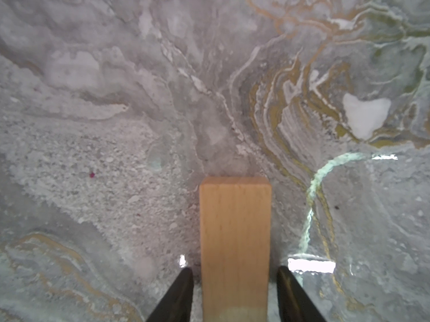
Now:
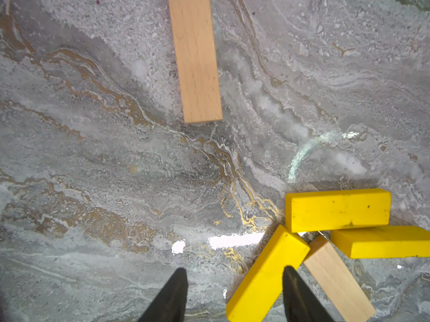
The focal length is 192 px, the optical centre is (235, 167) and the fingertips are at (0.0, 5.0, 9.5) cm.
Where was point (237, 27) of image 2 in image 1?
[306, 225]
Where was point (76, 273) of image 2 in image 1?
out of view
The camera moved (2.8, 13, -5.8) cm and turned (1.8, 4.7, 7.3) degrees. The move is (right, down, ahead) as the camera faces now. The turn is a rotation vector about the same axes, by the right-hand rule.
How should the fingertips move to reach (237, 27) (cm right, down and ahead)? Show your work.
In image 1: (306, 225)
Lens distortion: small
With the camera's turn undone = (306, 225) rotated by (-1.8, -4.7, -7.3) degrees = (296, 222)
Disparity in y = 222 - 27 = 195 px
Pixels from centre = 222 - 167 = 55 px
Depth = (focal length × move down - pixels from centre × move ahead) / disparity = (192 × 13 - 55 × (-5.8)) / 195 = (2496 - (-319)) / 195 = 2815 / 195 = 14.4 cm
Right of the camera ≈ 0.2 cm
Down from the camera ≈ -9.9 cm
Offset = (right, down, depth) - fingertips = (0.2, -9.9, 14.4) - (0.0, 5.0, 9.5) = (0.2, -14.9, 4.9) cm
If I closed now, would that point be between the fingertips? no
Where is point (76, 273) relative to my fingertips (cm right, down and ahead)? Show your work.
In image 1: out of view, so can't triangulate
Depth by eye ≈ 16.6 cm
Right of the camera ≈ -13.8 cm
Down from the camera ≈ 8.6 cm
Offset = (right, down, depth) - fingertips = (-13.8, 8.6, 16.6) - (0.0, 5.0, 9.5) = (-13.8, 3.6, 7.1) cm
If I closed now, would that point be between the fingertips? no
